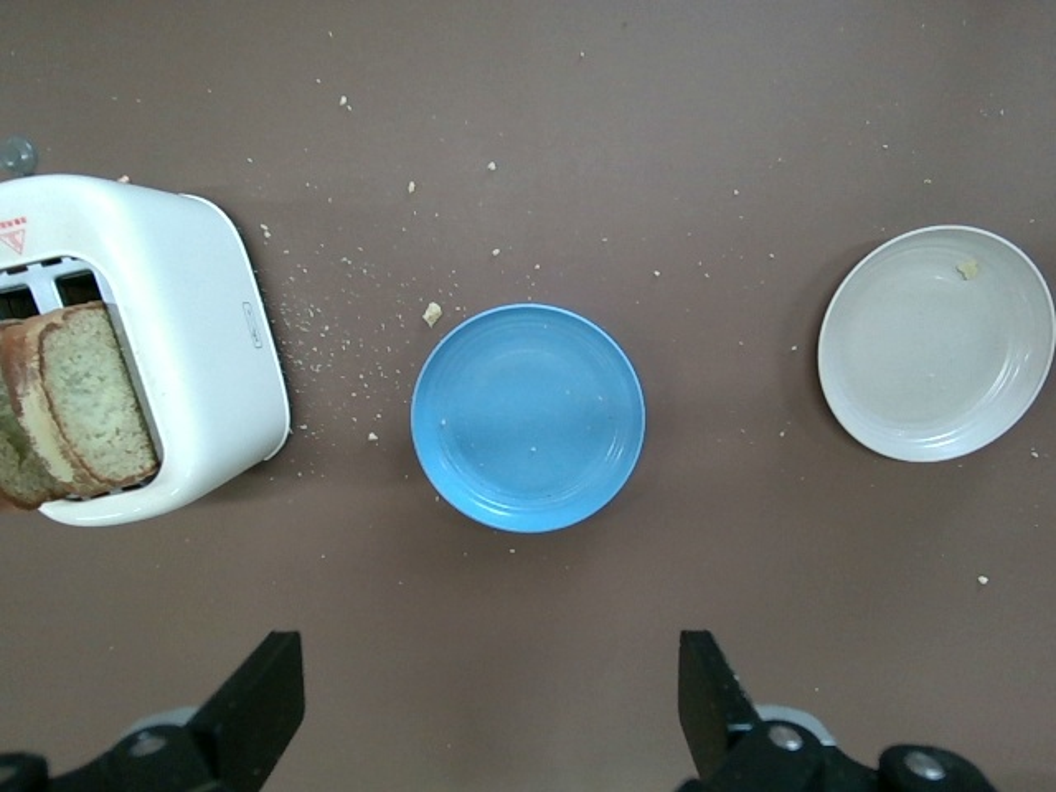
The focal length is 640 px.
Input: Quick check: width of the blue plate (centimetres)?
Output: 19.7
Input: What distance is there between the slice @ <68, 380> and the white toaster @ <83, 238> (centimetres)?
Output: 8.6
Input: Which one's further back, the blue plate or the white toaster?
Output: blue plate
